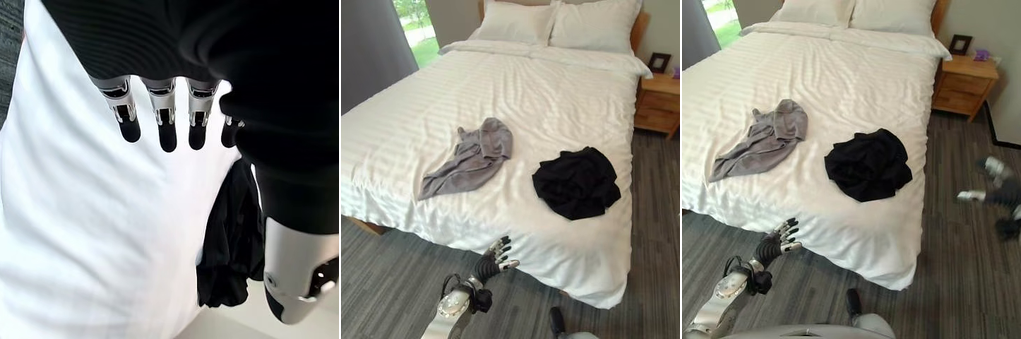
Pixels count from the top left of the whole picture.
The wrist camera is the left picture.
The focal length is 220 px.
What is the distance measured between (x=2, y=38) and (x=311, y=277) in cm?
82.2

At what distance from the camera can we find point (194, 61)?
0.078 meters

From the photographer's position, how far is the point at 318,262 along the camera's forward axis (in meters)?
0.072

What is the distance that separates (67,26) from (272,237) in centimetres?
10.2

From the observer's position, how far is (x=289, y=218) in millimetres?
73

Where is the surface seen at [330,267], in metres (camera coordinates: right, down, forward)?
(0.058, 0.036, 0.073)

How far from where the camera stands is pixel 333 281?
80 millimetres

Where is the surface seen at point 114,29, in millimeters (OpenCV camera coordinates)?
(-16, -42, 72)

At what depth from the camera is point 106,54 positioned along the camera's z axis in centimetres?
8.1

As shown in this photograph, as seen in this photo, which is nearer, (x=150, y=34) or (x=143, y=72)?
(x=150, y=34)

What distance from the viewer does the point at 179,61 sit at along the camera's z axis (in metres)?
0.086

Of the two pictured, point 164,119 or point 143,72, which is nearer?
point 143,72

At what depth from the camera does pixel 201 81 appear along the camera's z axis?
93 millimetres

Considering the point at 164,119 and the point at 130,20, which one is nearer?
the point at 130,20

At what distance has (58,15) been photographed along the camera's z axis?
0.239 ft

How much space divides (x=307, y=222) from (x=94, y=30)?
0.091m

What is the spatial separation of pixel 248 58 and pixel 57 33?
0.270 metres
